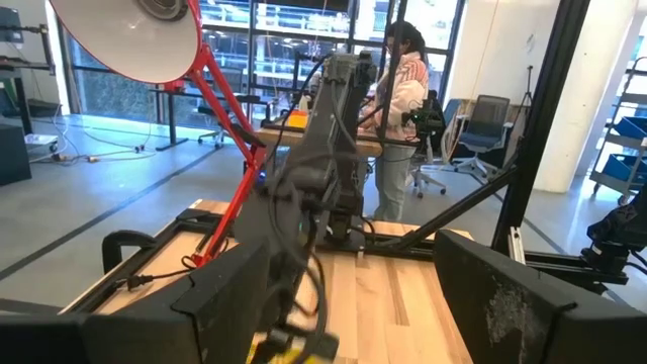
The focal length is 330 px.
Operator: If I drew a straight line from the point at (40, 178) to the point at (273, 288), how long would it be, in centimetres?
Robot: approx. 433 centimetres
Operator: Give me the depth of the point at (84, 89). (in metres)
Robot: approx. 4.89 metres
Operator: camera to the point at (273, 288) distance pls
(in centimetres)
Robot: approx. 31 centimetres
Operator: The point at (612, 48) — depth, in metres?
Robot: approx. 3.61 metres
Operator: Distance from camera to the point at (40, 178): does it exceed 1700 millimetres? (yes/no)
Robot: yes
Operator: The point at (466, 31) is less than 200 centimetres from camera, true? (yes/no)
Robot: no
